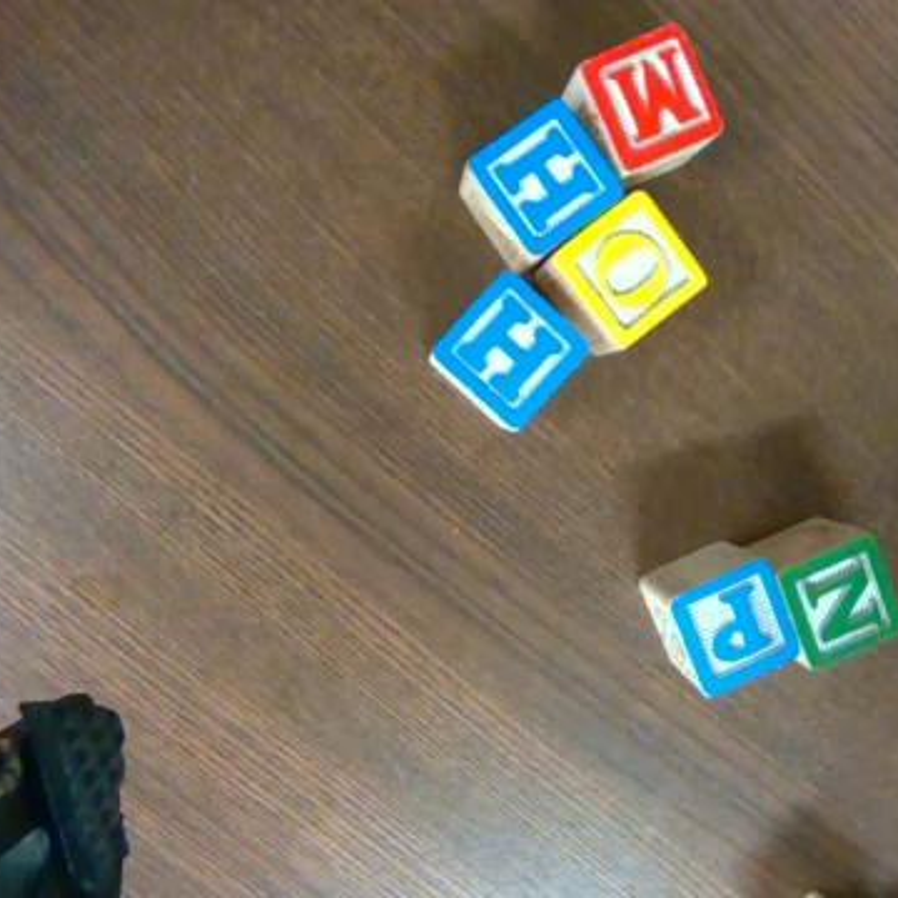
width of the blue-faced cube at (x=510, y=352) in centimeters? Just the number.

3.0

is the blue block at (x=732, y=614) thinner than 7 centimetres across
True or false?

true

